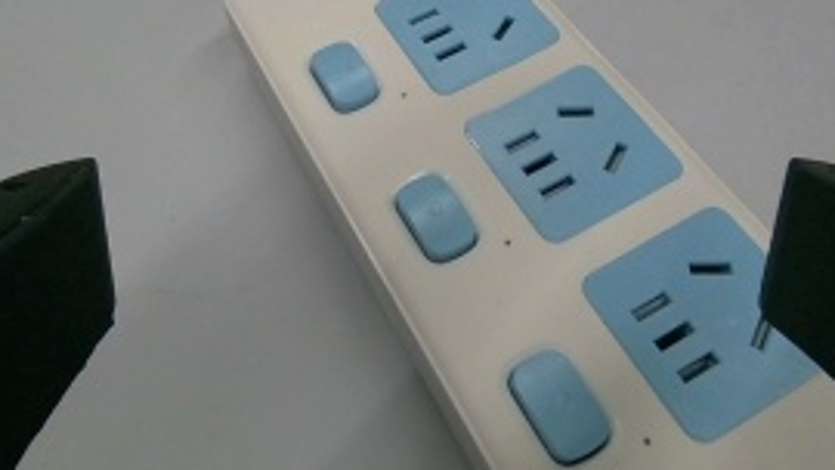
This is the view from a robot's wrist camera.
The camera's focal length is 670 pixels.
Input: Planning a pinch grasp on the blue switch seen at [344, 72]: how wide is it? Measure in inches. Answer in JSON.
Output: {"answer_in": 0.5}
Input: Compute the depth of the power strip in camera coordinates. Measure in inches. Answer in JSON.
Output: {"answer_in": 5.2}
